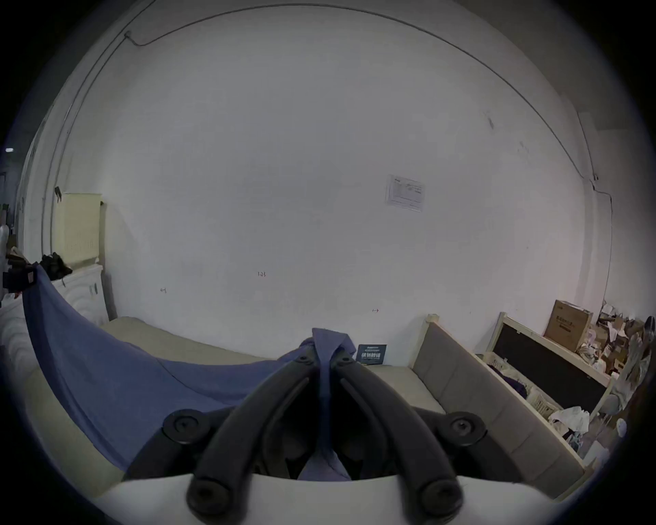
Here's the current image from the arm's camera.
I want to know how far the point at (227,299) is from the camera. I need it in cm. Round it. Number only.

91

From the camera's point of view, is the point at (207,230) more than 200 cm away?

No

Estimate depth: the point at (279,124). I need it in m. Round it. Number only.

0.79

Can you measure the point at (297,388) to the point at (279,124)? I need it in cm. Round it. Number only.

106

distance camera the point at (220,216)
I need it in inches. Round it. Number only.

33

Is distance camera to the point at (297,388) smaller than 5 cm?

No

